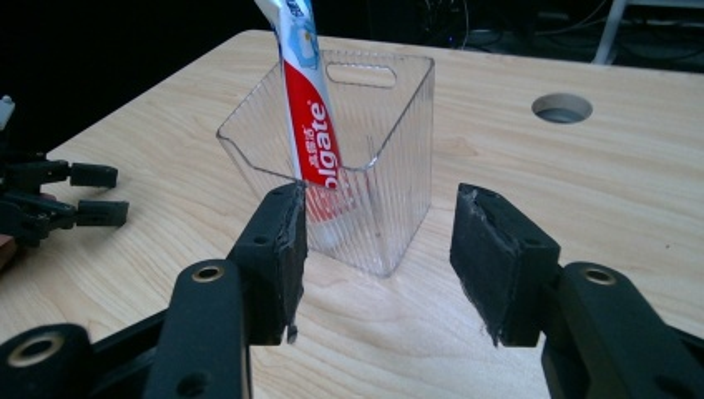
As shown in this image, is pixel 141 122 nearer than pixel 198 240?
No

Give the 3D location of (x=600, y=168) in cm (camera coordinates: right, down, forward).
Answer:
(19.0, -2.3, 27.3)

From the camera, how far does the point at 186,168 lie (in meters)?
0.387

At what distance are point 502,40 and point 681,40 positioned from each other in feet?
2.202

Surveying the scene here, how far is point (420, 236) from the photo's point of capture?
0.265m

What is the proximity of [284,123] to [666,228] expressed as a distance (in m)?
0.264

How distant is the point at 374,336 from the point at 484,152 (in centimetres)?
18.3

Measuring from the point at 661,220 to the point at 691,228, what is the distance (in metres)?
0.015

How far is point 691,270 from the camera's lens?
21.0 centimetres

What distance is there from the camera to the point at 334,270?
0.853ft

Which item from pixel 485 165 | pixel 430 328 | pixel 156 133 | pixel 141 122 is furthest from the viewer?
pixel 141 122

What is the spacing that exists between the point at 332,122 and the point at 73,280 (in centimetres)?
26.8

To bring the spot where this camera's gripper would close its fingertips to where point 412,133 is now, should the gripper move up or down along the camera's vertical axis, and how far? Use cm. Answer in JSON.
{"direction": "up", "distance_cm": 4.3}

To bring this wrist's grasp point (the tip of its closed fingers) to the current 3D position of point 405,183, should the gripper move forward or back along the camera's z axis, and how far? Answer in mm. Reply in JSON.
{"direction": "forward", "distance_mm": 102}

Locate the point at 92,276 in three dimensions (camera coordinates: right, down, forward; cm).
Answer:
(-22.3, 6.7, 30.8)

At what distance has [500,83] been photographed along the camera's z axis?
1.232 feet

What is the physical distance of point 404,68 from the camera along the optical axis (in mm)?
219

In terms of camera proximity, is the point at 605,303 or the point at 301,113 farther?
the point at 301,113

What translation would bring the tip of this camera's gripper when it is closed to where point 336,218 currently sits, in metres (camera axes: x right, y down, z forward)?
(-0.018, 0.005, 0.102)

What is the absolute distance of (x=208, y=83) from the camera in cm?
52.3

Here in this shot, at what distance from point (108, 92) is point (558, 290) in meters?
0.888

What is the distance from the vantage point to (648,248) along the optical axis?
223mm

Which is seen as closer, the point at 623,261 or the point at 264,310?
the point at 264,310

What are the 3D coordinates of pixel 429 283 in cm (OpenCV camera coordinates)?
(5.1, 5.6, 23.8)

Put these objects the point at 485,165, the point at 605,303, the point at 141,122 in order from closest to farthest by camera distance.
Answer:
1. the point at 605,303
2. the point at 485,165
3. the point at 141,122

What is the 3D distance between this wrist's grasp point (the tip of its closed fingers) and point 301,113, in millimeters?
130

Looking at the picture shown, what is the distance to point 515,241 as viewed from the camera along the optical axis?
7.4cm
